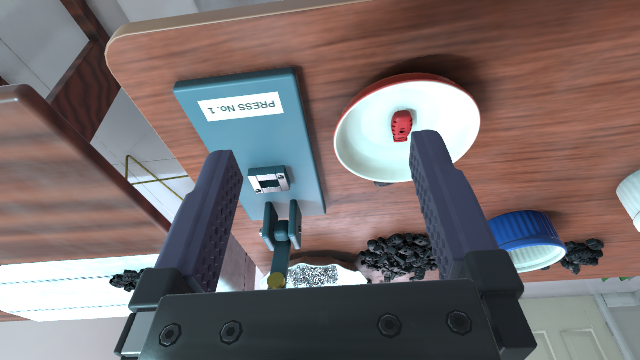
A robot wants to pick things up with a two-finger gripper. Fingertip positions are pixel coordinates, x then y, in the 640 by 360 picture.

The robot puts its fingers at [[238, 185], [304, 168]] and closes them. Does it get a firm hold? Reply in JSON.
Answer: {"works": true}

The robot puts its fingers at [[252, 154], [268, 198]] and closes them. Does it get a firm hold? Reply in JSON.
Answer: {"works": false, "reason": "blocked"}

